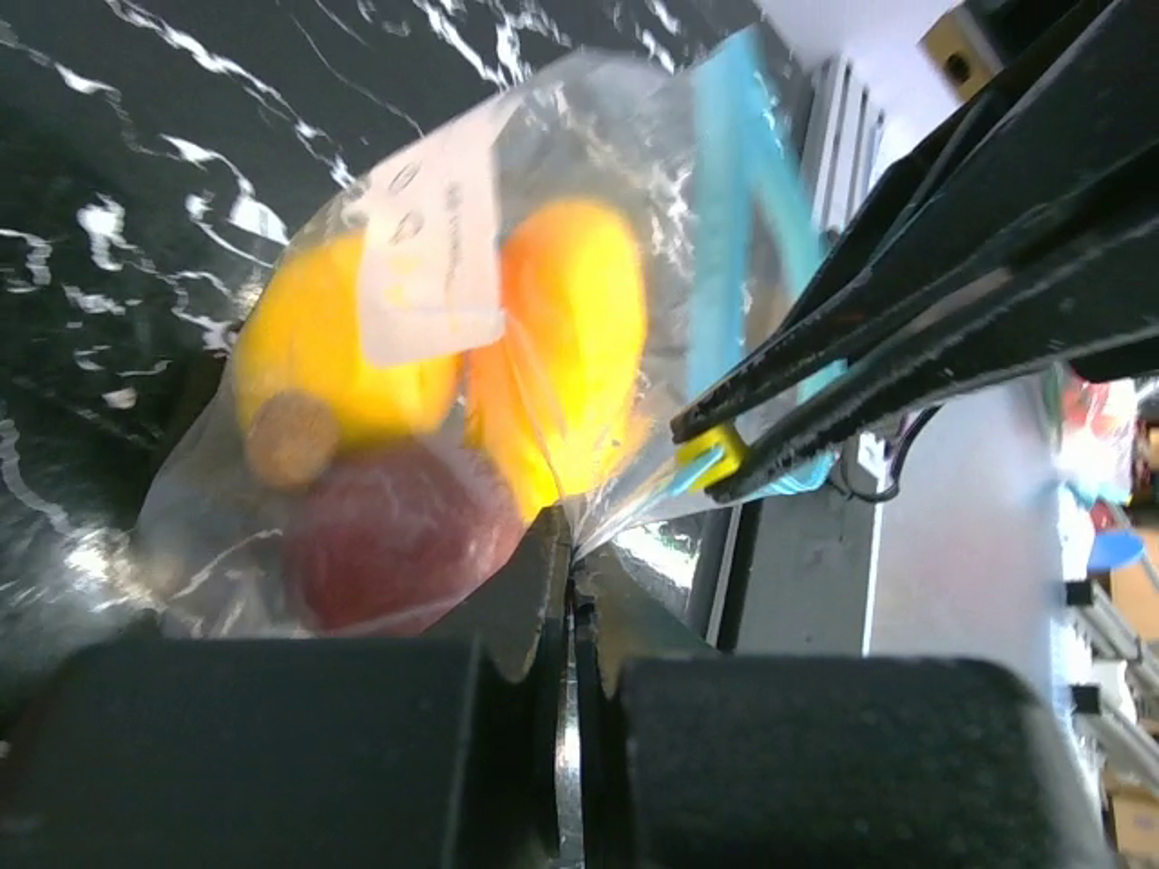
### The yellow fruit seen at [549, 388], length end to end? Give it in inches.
2.9

